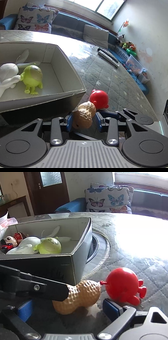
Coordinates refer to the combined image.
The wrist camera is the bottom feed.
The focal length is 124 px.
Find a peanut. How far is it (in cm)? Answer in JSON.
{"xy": [80, 296], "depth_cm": 15.3}
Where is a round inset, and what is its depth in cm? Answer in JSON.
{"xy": [100, 249], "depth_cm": 29.0}
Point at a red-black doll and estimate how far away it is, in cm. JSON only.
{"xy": [8, 242], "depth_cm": 30.3}
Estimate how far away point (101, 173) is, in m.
1.40
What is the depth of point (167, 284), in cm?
17.3
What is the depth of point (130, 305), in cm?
16.2
